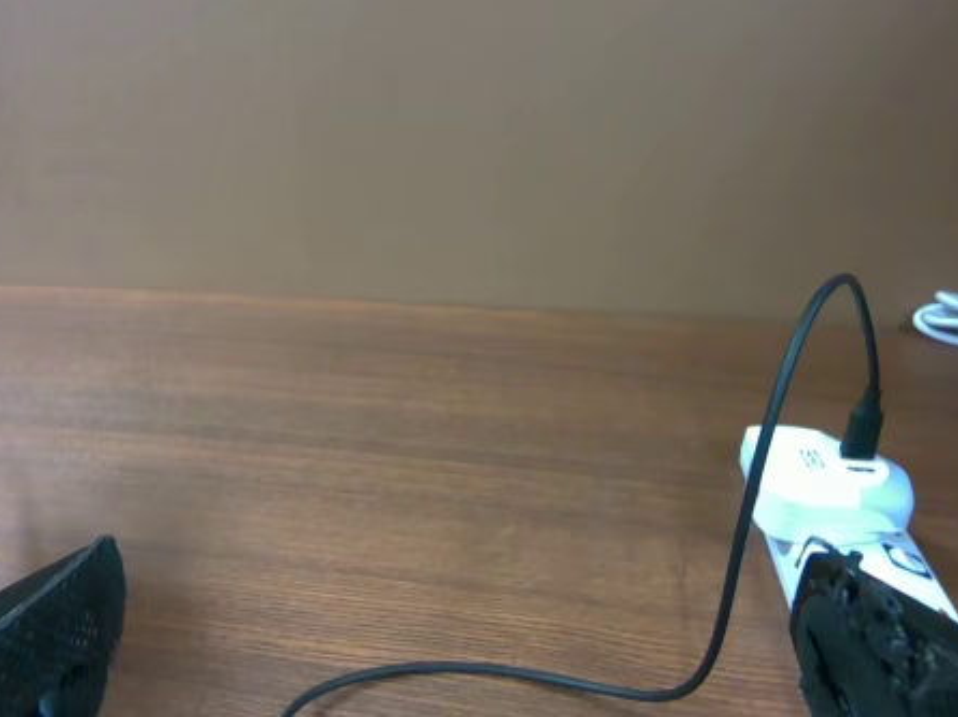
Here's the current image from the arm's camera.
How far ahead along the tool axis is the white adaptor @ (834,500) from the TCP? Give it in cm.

Estimated 18.6 cm.

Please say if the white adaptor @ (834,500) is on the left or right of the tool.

My answer: right.

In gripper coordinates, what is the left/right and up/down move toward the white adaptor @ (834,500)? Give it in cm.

Move 17.0 cm right and 13.3 cm down.

